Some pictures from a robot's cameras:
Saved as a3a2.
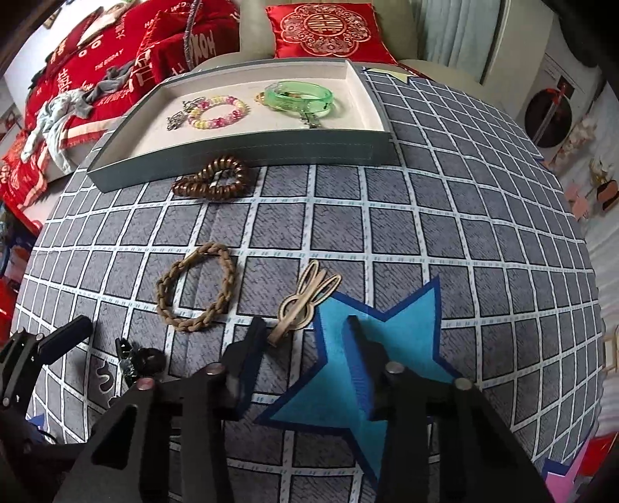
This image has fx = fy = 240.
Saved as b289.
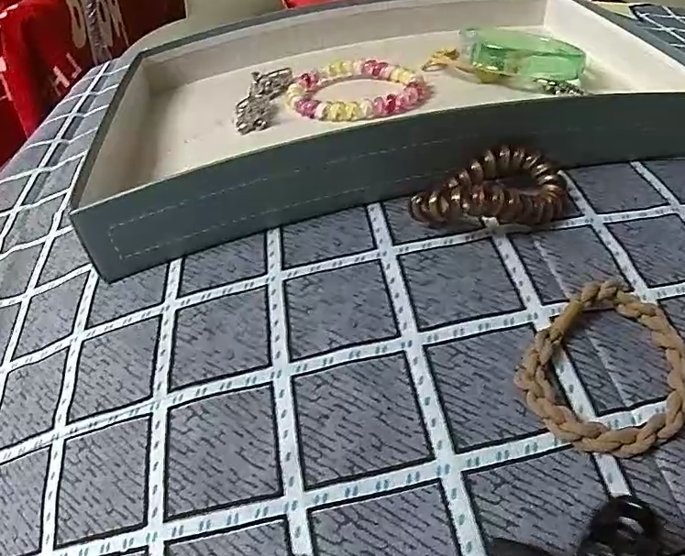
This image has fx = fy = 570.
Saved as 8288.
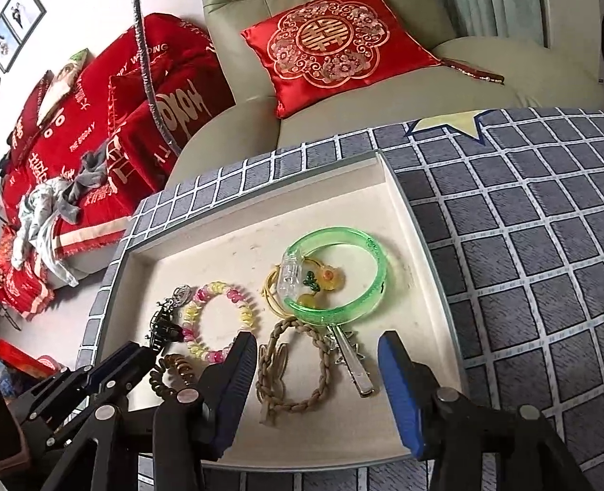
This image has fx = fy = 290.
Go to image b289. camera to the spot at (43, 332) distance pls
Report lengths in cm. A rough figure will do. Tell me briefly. The spot at (43, 332) sits 20 cm from the camera.
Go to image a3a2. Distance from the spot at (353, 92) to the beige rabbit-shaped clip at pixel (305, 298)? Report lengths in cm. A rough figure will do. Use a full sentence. The spot at (353, 92) lies at a distance from the beige rabbit-shaped clip at pixel (305, 298) of about 26 cm.
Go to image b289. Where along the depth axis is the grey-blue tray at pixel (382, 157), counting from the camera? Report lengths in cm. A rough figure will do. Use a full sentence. The distance from the camera to the grey-blue tray at pixel (382, 157) is 21 cm.
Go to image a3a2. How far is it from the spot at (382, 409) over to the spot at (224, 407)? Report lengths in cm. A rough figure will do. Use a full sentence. The 3D distance between the spot at (382, 409) and the spot at (224, 407) comes to 5 cm.
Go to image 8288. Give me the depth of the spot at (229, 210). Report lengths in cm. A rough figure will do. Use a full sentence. The estimated depth of the spot at (229, 210) from the camera is 26 cm.
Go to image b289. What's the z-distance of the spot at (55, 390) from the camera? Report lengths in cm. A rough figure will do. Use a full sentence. The distance from the camera to the spot at (55, 390) is 18 cm.
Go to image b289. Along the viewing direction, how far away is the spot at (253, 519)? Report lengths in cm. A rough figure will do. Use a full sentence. The range from the camera to the spot at (253, 519) is 13 cm.
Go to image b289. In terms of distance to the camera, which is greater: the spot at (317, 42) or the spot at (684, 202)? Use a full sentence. Out of the spot at (317, 42) and the spot at (684, 202), the one further from the camera is the spot at (317, 42).
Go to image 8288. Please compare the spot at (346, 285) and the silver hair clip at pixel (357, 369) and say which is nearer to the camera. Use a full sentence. Depth-wise, of the spot at (346, 285) and the silver hair clip at pixel (357, 369), the nearer is the silver hair clip at pixel (357, 369).
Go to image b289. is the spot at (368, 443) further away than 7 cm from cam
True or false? True
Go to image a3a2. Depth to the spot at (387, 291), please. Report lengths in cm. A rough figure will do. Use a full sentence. The estimated depth of the spot at (387, 291) from the camera is 13 cm.
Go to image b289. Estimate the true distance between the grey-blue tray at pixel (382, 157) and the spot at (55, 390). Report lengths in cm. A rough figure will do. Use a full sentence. The distance from the grey-blue tray at pixel (382, 157) to the spot at (55, 390) is 14 cm.
